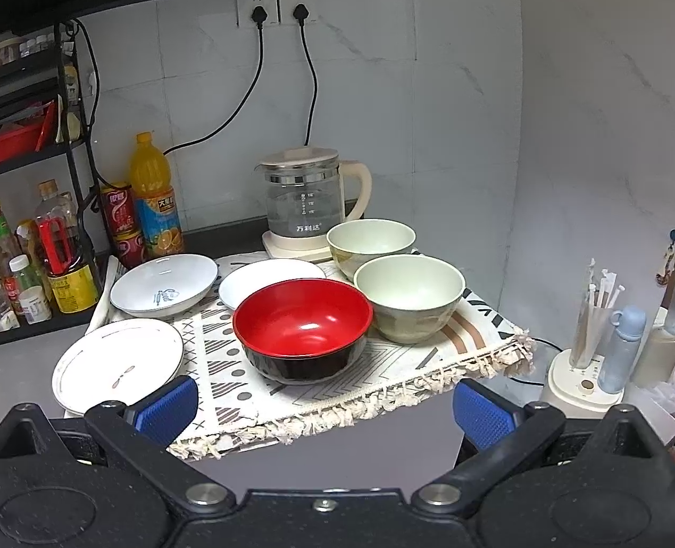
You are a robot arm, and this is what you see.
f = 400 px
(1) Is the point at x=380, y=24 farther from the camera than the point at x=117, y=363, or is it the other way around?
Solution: the point at x=380, y=24
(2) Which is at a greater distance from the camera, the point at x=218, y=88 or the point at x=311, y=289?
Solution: the point at x=218, y=88
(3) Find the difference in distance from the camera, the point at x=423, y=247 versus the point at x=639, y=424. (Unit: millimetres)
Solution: roughly 1035 millimetres
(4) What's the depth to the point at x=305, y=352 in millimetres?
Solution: roughly 499 millimetres
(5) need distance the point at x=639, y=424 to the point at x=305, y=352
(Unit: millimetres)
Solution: roughly 450 millimetres
